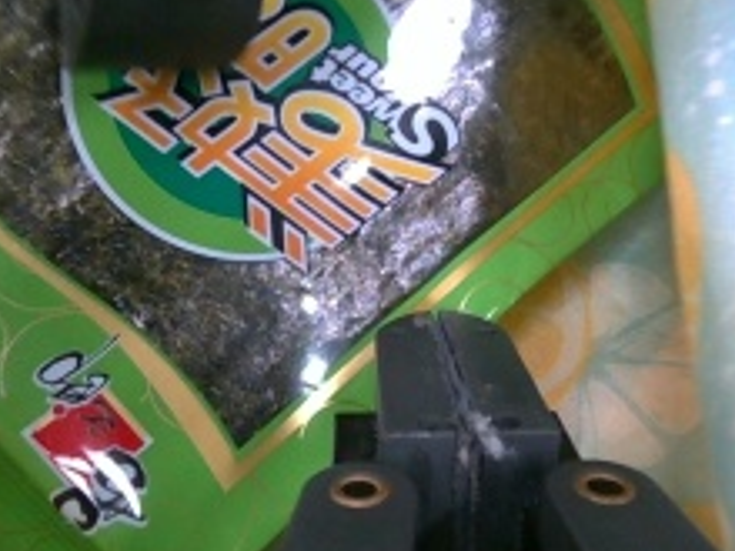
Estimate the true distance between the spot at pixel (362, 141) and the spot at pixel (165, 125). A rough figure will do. 36 mm
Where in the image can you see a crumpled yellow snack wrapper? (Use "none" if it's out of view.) none
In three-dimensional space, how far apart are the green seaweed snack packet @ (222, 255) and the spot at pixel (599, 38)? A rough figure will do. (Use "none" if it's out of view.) 85 mm
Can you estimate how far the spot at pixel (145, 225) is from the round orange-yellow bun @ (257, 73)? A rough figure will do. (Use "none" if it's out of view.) none
